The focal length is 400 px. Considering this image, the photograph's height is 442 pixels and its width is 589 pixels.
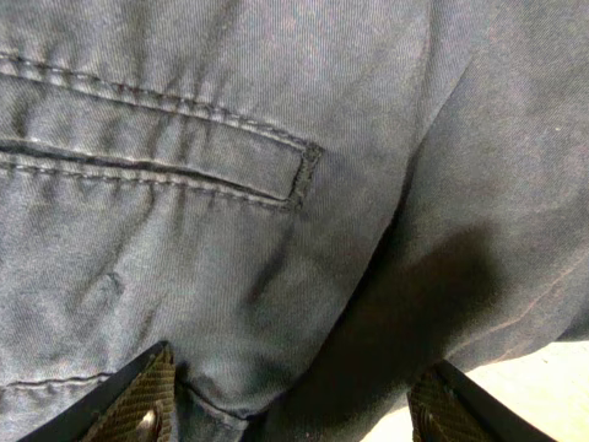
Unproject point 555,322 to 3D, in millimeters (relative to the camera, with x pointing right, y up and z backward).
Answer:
(76, -30, -115)

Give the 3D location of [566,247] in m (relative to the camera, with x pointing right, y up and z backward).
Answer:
(0.061, -0.006, -0.088)

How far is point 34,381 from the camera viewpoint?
8.3 centimetres

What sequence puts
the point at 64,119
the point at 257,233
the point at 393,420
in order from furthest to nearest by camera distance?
the point at 393,420 → the point at 257,233 → the point at 64,119

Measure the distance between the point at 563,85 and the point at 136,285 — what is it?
9.6 centimetres

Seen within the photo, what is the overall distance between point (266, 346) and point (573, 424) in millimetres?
130

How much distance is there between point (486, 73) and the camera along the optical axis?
7.9cm

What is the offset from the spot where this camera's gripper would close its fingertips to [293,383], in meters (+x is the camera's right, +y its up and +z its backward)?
(0.001, -0.006, -0.002)

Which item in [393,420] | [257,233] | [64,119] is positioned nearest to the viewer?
[64,119]

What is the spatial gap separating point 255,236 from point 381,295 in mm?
32

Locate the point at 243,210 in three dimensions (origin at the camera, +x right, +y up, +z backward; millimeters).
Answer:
(-10, 2, -80)

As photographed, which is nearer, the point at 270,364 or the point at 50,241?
the point at 50,241

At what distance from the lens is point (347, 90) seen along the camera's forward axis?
0.242ft

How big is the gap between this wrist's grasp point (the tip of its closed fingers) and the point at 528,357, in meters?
0.089

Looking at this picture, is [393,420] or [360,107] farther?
[393,420]

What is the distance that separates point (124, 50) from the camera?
6.0 centimetres

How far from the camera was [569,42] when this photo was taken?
0.077m

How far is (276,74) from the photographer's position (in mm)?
70

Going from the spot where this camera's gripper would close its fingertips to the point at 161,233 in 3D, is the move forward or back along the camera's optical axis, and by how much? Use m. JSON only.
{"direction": "back", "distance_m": 0.018}

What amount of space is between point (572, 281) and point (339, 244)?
0.231ft

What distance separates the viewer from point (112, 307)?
0.267ft

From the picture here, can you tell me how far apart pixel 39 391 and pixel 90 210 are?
4.5 cm

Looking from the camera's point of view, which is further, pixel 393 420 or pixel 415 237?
pixel 393 420

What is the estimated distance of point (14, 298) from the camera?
0.073 metres

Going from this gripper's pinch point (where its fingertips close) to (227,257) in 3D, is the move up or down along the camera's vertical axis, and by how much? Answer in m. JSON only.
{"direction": "up", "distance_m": 0.026}

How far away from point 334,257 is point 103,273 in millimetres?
47

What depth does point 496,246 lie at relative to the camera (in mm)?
87
